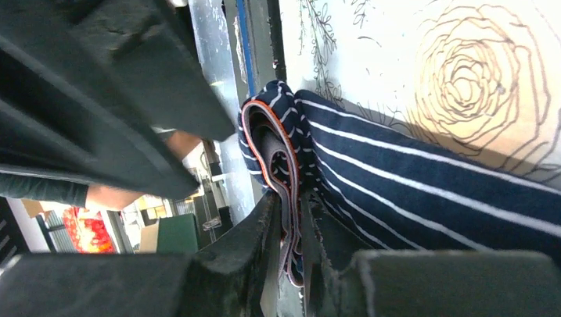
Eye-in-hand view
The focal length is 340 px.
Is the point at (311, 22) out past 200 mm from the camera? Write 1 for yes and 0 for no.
0
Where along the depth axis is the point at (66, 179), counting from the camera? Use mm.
117
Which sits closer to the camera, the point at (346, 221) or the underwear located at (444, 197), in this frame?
underwear located at (444, 197)
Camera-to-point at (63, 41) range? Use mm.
94
